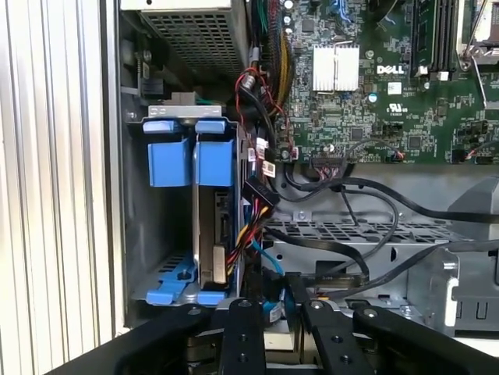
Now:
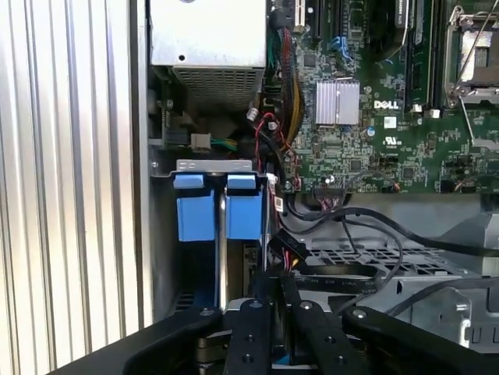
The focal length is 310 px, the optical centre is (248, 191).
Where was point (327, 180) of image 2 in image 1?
[325, 149]
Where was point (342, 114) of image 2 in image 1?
[341, 80]
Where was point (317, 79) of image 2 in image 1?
[315, 44]
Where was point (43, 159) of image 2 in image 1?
[54, 131]
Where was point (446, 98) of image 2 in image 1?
[457, 59]
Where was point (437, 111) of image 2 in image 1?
[446, 73]
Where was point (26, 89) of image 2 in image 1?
[39, 65]
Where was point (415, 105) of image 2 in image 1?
[421, 67]
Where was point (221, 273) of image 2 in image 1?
[194, 221]
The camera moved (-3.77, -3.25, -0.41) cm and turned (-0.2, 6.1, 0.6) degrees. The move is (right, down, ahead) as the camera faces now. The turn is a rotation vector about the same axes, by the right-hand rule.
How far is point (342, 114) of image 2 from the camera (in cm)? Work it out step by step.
In image 1: (341, 80)
Lens distortion: small
Corrected for the turn = (341, 80) rotated by (0.2, -6.1, -0.6) degrees = (305, 81)
Shift in x = 305 - 342 = -37 px
Pixels from centre = 305 - 248 = 57 px
Depth = (focal length · move right - pixels from centre · move ahead) / shift = (310 · (-3.77) - 57 · (-0.41)) / (-37) = (-1168.7 - (-23.37)) / (-37) = -1145.33 / (-37) = 31.0 cm
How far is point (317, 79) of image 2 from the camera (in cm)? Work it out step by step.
In image 1: (315, 44)
Lens distortion: small
Corrected for the turn = (315, 44) rotated by (0.2, -6.1, -0.6) degrees = (280, 45)
Shift in x = 280 - 317 = -37 px
Pixels from centre = 280 - 248 = 32 px
Depth = (focal length · move right - pixels from centre · move ahead) / shift = (310 · (-3.77) - 32 · (-0.41)) / (-37) = (-1168.7 - (-13.12)) / (-37) = -1155.58 / (-37) = 31.2 cm
